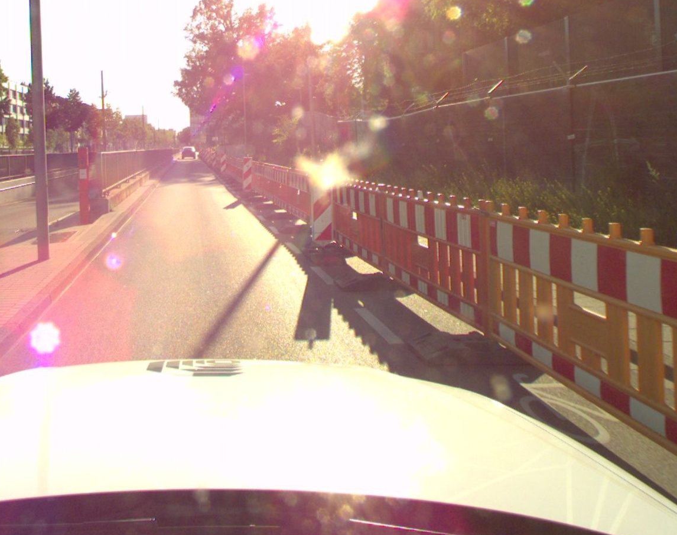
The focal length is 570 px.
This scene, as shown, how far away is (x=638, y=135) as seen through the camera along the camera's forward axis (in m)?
9.33

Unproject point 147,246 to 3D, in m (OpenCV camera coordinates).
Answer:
(-2.94, -0.24, 8.66)

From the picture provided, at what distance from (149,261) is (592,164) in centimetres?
719

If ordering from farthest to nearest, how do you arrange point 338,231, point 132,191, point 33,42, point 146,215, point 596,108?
point 132,191 → point 146,215 → point 596,108 → point 338,231 → point 33,42

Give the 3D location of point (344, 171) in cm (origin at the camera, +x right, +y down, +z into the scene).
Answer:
(14, -338, 2112)

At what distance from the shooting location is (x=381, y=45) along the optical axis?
173ft

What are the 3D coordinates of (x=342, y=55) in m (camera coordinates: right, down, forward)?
(0.45, -19.44, 53.24)

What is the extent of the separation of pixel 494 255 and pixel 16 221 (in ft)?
39.8

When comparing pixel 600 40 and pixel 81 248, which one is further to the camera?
pixel 600 40

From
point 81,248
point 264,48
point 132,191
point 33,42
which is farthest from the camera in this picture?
point 264,48

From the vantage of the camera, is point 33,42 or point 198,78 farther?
point 198,78

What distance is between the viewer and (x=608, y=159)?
9.66 m

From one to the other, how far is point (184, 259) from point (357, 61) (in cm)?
4700

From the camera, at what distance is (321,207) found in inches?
327

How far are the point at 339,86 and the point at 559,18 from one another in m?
23.6

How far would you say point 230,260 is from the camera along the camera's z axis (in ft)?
25.5

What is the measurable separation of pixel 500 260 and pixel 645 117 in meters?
5.94

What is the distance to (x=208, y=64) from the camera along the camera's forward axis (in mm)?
64750

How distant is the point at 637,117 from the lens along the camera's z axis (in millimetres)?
9380

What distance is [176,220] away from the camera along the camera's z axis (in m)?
12.0

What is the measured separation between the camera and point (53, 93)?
100 ft

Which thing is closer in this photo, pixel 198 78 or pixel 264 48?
pixel 264 48

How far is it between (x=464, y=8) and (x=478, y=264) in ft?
93.6
